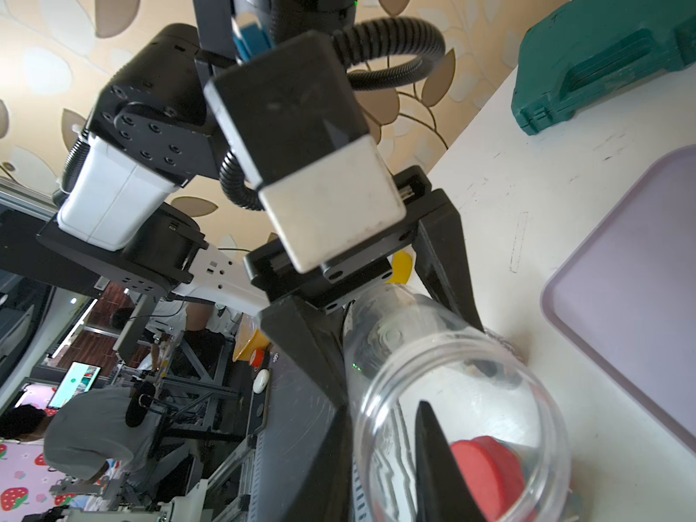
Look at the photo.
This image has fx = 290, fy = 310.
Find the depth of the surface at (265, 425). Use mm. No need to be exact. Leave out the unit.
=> 831
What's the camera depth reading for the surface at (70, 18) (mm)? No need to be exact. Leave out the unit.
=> 539
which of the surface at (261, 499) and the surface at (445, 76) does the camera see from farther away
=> surface at (261, 499)
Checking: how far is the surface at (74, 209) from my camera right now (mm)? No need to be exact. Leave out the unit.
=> 292
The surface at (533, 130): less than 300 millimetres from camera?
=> No
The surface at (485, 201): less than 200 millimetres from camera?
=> No
